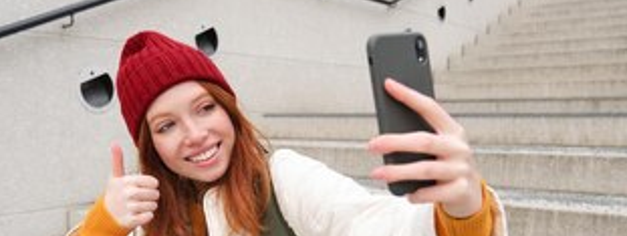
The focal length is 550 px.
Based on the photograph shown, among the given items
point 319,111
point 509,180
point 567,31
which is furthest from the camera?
point 567,31

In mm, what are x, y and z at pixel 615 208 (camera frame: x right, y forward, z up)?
(1110, 2117, -341)

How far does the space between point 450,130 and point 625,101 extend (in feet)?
10.3

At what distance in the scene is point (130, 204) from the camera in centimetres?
98

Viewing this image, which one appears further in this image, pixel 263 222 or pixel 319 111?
pixel 319 111

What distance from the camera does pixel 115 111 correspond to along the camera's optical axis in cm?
290

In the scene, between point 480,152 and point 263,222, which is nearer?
point 263,222

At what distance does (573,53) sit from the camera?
4857mm

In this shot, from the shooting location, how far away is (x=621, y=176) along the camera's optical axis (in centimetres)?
239

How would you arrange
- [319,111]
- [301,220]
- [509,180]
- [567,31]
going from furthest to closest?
[567,31], [319,111], [509,180], [301,220]

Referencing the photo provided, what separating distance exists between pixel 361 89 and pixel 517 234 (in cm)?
280

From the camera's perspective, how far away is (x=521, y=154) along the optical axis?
2.63 metres

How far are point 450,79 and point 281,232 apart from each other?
4196mm

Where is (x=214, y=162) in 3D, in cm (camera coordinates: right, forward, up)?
(-20, 107, -9)

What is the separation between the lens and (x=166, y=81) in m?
1.09

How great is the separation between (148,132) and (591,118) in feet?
7.92

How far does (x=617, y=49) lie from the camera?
458 centimetres

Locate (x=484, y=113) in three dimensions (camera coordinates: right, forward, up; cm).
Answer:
(99, 333, 2)

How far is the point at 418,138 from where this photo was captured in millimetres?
643

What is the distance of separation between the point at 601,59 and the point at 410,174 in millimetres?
4453

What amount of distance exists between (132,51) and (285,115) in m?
2.59

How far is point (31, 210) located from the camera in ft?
8.29

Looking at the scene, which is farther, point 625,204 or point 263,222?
point 625,204
